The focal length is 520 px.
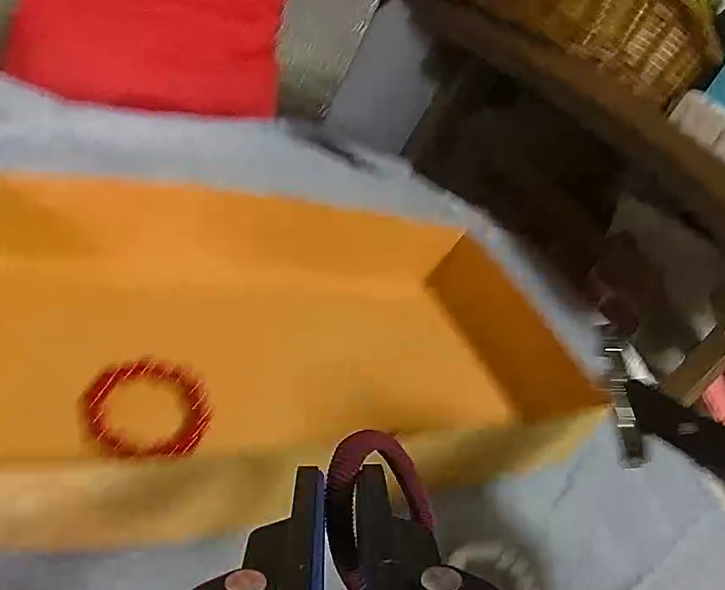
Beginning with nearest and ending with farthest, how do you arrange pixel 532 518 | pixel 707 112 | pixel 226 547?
pixel 226 547 → pixel 532 518 → pixel 707 112

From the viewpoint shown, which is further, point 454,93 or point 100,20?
point 454,93

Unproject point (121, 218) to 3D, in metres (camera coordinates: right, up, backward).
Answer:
(-0.150, 0.051, -0.300)

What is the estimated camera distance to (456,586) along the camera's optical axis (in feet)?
0.232

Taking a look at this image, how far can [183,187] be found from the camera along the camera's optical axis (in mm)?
307

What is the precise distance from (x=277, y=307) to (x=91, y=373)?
0.458 feet

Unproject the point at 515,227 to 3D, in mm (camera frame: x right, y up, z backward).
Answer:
(306, 139, -1012)

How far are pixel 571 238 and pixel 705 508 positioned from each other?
561 millimetres

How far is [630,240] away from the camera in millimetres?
826

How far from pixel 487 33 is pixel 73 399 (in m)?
0.752

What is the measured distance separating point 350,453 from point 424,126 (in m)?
1.088

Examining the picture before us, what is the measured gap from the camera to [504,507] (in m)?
0.294

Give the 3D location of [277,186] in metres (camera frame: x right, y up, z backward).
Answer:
(-0.083, 0.109, -0.509)

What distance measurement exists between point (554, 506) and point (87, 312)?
0.323 meters

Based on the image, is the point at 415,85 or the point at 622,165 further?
the point at 415,85

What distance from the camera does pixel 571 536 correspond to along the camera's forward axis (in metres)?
0.298

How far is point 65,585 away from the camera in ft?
0.521

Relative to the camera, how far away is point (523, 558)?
26.8 cm

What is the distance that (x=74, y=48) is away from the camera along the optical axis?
1.752 ft

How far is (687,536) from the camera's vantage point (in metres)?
0.353

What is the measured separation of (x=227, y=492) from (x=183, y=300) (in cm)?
16.5

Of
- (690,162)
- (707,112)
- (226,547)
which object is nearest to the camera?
(226,547)

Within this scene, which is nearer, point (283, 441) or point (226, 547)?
point (226, 547)
